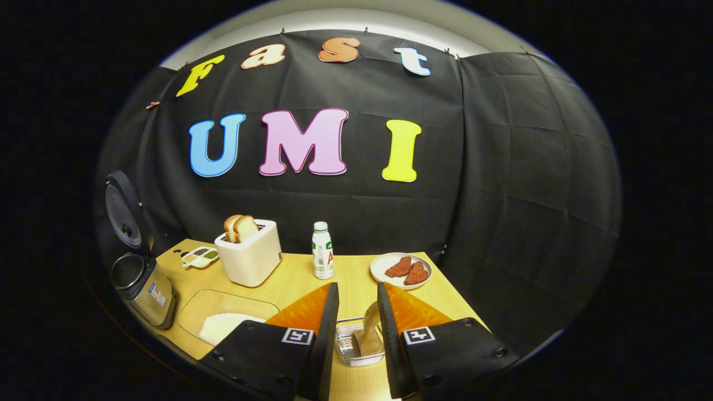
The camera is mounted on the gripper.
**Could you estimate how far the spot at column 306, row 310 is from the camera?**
That's 92 mm.

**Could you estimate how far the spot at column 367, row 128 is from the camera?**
That's 678 mm.

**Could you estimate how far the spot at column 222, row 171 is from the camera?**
That's 599 mm.

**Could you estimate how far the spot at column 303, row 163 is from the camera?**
That's 664 mm.

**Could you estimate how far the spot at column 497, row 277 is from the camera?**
That's 599 mm.

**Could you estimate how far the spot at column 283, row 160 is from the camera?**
That's 647 mm.

